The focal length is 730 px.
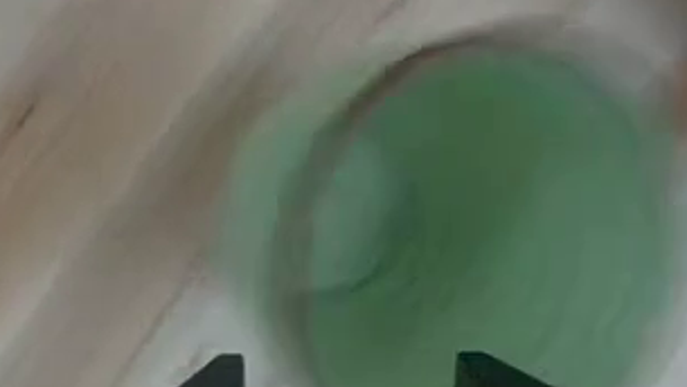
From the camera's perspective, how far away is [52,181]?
0.20 m

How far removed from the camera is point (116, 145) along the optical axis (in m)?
0.21

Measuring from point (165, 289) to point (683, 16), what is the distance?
213 mm

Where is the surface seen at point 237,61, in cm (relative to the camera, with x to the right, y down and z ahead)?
(-3.2, -3.9, 22.2)

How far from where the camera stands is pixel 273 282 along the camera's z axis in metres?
0.23

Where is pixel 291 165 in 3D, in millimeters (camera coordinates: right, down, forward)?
(-17, -9, 233)

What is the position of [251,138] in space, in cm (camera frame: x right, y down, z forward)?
(-2.9, -1.7, 22.7)

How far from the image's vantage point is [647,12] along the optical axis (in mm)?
279

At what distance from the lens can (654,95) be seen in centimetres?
28.6

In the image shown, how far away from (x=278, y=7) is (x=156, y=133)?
53 millimetres

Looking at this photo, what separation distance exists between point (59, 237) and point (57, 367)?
40 millimetres

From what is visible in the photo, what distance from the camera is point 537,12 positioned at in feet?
0.86

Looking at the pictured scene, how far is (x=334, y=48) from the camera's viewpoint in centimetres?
23.4

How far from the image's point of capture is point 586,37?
0.888ft

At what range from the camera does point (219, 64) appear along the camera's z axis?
22.0cm

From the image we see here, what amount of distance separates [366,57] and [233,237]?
7.1 cm

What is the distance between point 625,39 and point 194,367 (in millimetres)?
191
